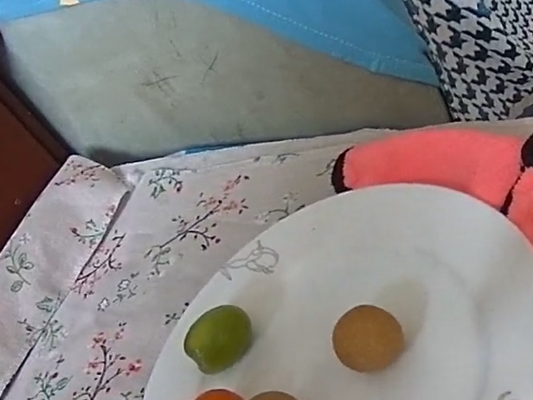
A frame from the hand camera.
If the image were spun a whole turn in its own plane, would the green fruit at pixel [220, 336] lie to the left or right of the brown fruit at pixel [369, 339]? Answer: Left
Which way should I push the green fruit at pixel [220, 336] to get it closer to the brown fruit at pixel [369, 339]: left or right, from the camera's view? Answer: Right
